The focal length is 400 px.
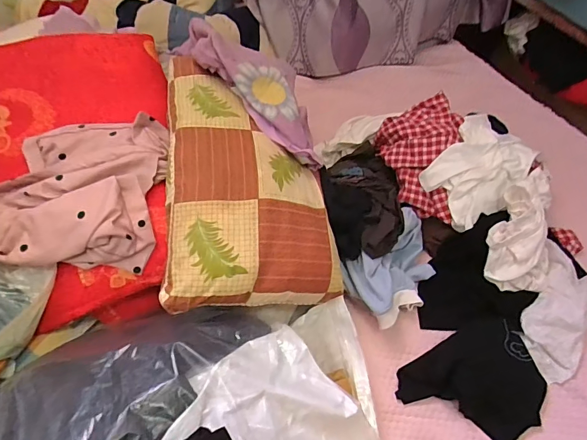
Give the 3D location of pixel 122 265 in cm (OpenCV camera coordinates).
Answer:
(-30.3, 8.1, 71.9)

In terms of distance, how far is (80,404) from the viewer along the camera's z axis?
55.5cm

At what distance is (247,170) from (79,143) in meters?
0.344

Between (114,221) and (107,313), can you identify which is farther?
(107,313)

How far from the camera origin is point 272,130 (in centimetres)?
81.9

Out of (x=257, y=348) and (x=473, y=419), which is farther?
(x=473, y=419)

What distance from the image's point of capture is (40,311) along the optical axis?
2.375 feet

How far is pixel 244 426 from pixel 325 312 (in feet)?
0.919

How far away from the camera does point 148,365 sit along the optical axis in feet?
1.929

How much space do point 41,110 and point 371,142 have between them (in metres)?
0.750

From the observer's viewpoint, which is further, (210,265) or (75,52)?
(75,52)

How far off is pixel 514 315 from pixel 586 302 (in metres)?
0.164

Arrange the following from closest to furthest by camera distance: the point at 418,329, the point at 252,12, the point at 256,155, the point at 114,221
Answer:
the point at 114,221 < the point at 256,155 < the point at 418,329 < the point at 252,12

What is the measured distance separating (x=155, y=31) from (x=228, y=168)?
68.1cm

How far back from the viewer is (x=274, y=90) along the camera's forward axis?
32.47 inches

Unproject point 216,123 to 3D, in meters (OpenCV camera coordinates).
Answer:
(-0.150, -0.188, 0.790)

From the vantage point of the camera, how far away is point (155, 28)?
1.165 m

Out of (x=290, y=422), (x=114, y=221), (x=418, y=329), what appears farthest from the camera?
(x=418, y=329)

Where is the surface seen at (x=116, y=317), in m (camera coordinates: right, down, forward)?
(-0.341, 0.188, 0.785)

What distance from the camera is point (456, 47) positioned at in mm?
1385

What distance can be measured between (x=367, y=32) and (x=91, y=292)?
1.039 metres

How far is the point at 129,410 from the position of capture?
0.536 metres

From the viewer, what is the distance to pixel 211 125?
784 millimetres
